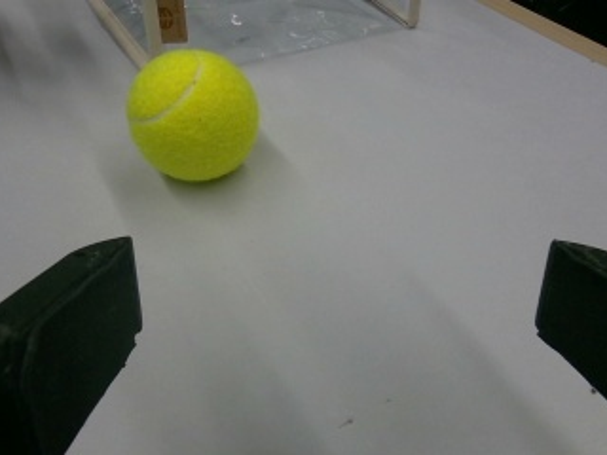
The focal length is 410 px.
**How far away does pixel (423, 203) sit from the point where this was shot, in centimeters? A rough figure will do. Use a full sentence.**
The z-distance from the camera to pixel (423, 203) is 24cm.

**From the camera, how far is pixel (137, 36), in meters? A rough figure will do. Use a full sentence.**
In this image, the depth of pixel (137, 36) is roughly 0.33m.

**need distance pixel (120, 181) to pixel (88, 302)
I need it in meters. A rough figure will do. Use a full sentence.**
The actual distance between pixel (120, 181) and pixel (88, 302) is close to 0.18m.

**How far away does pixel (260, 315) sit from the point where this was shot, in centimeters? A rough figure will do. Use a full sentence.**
Looking through the camera, pixel (260, 315) is about 18cm away.

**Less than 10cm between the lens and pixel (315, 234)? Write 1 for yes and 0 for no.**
0

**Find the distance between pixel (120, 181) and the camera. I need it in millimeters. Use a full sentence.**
The camera is separated from pixel (120, 181) by 229mm.

